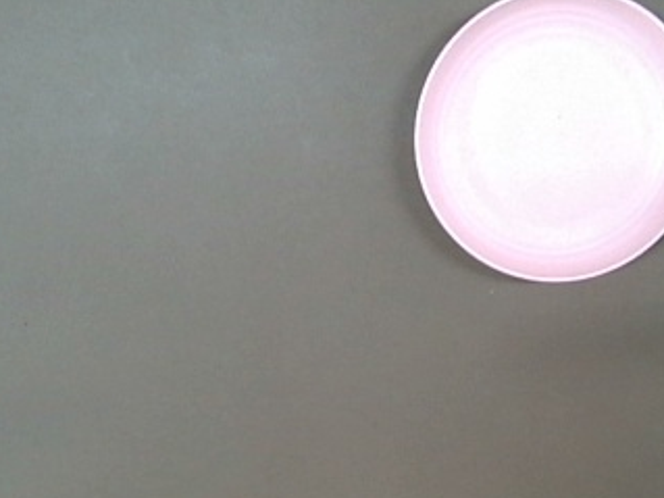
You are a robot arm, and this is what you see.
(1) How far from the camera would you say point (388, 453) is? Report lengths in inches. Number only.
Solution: 24.9
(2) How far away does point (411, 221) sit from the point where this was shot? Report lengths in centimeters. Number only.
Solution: 60.0
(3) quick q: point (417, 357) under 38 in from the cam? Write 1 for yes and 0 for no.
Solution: 1
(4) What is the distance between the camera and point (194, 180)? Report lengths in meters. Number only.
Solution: 0.621
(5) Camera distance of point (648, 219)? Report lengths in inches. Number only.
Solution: 22.0
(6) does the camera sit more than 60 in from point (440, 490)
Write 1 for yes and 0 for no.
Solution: 0
